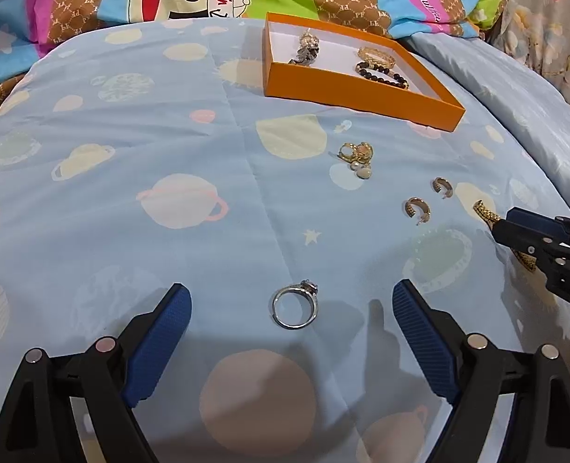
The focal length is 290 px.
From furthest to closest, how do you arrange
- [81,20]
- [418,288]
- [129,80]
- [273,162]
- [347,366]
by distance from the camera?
[81,20], [129,80], [273,162], [418,288], [347,366]

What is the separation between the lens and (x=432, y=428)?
101 mm

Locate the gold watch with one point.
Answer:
(486, 212)

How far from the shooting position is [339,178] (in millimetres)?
180

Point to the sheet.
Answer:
[103,228]

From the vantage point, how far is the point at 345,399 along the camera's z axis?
0.350ft

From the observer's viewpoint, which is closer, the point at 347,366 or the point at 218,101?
the point at 347,366

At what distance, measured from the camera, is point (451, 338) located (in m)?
0.074

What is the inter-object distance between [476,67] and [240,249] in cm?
56.5

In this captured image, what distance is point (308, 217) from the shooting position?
6.22 inches

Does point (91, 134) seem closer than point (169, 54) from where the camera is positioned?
Yes

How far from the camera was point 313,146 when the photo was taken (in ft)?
0.633

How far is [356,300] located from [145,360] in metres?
0.098

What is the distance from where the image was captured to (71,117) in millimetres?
166

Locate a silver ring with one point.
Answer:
(295, 308)

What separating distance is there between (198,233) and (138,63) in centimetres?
21.5

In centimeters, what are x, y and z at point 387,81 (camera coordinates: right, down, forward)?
(12.0, -17.2, 28.6)

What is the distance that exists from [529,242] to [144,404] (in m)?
0.232

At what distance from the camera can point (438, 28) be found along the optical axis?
0.479 meters

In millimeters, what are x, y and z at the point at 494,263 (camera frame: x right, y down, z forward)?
(149, 27, 165)
